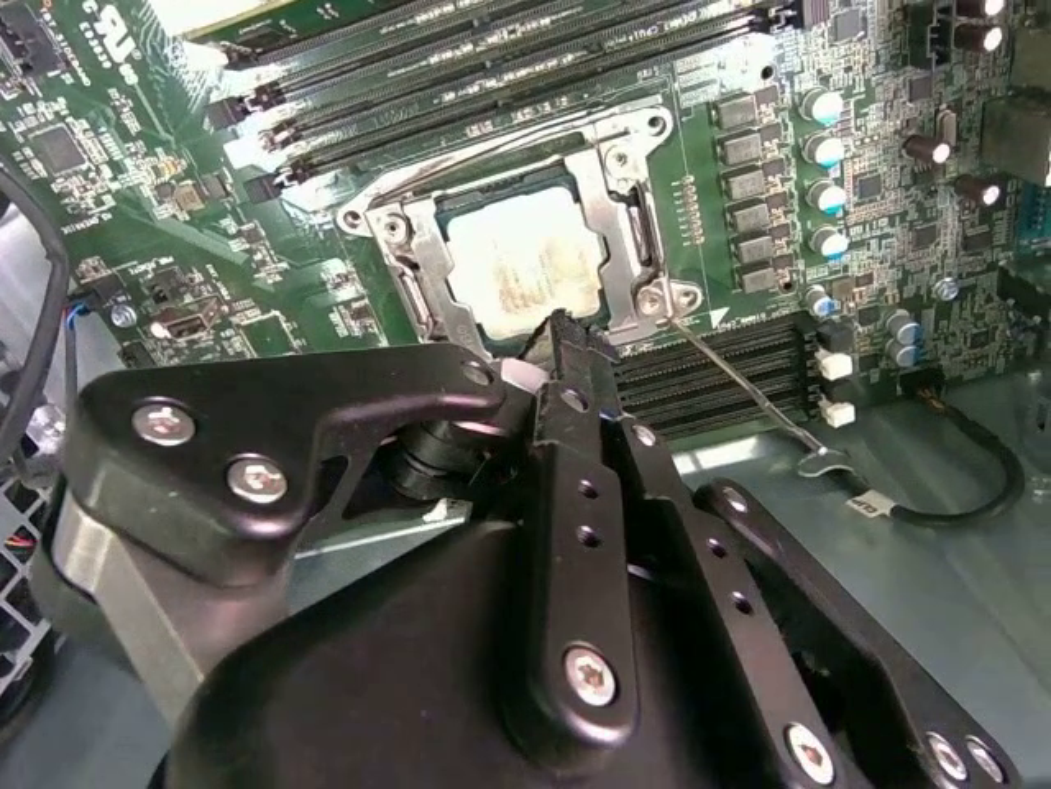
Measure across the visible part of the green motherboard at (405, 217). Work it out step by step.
Actual span ~ 30.0 cm
Opposite edges: (55, 217), (1032, 217)
Apparent span = 1032 - 55 = 977 px
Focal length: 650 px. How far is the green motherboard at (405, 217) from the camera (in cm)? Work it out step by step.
Depth = focal length * actual span / apparent span = 650 * 30.0 / 977 = 20.0 cm
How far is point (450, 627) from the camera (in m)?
0.068
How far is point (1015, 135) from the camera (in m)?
0.173
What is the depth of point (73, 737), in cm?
22.1
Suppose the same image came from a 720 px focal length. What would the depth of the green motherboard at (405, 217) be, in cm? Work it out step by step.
Depth = focal length * actual span / apparent span = 720 * 30.0 / 977 = 22.1 cm
